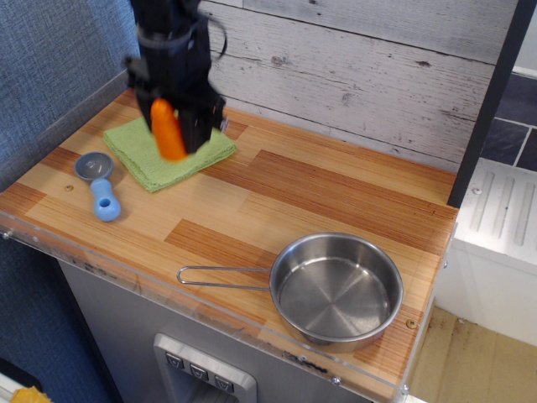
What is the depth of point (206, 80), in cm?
40.4
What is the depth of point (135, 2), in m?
0.345
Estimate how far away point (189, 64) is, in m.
0.392
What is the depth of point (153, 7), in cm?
34.5
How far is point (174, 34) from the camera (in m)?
0.359
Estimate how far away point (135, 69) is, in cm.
41.1
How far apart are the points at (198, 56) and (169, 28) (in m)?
0.046
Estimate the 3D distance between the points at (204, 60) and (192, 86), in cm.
2.6
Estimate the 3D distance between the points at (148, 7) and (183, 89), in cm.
6.8
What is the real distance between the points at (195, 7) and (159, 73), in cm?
5.7
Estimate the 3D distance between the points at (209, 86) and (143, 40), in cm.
6.2
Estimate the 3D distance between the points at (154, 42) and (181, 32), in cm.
2.2
